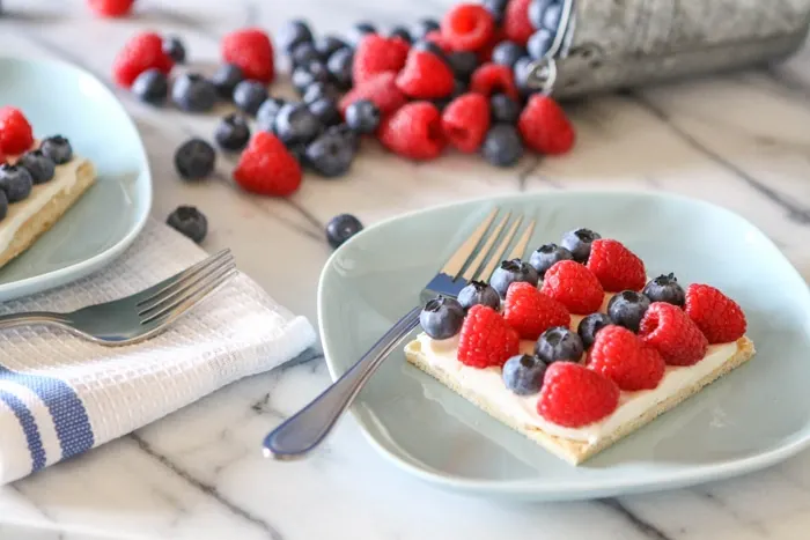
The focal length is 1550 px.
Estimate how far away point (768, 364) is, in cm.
43.6
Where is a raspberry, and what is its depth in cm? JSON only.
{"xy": [576, 396], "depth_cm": 39.5}
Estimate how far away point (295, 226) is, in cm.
51.7
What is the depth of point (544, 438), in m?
0.404
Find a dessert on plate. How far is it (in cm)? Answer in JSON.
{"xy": [579, 344], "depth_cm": 41.2}
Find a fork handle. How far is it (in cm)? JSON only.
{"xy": [333, 399], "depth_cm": 40.1}
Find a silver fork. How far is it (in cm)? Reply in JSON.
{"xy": [359, 372], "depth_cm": 41.2}
